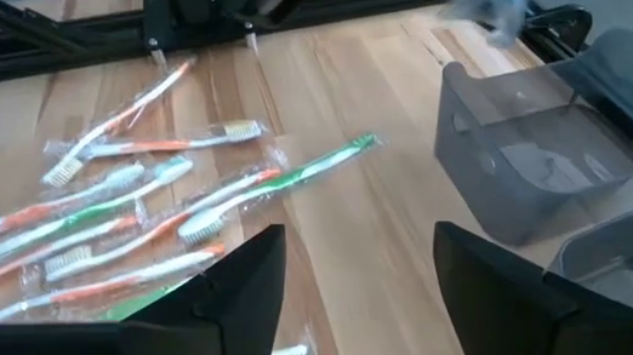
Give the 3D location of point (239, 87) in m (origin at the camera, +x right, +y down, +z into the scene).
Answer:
(-0.082, -0.096, 0.420)

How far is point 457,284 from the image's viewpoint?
8.9 cm

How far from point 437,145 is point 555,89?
0.144 meters

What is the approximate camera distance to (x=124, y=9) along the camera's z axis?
1.700 feet

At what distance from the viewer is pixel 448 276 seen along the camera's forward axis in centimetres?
9.5

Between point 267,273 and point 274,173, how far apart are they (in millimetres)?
264

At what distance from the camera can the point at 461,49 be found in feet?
1.497

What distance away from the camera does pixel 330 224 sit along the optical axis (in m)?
0.312

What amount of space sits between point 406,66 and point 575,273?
0.890 ft

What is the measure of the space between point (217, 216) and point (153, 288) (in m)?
0.071

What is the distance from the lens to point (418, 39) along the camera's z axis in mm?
471

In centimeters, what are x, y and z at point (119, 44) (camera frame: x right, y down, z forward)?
(-22.4, -15.2, 44.5)

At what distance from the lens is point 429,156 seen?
1.163 ft

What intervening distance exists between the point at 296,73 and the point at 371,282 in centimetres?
25.4

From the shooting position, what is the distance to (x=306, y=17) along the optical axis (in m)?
0.485

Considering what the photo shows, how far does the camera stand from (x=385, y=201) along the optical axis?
32.5cm

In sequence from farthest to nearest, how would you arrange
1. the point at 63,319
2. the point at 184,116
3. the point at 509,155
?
1. the point at 184,116
2. the point at 509,155
3. the point at 63,319

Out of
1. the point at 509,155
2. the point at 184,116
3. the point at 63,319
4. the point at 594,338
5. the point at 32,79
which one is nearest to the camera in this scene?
the point at 594,338

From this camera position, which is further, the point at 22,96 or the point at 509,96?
the point at 22,96

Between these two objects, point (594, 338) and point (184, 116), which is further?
point (184, 116)

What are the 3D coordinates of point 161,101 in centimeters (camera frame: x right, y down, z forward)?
(-16.1, -8.0, 40.9)

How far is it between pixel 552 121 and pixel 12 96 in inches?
21.90

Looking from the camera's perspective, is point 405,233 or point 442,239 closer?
point 442,239
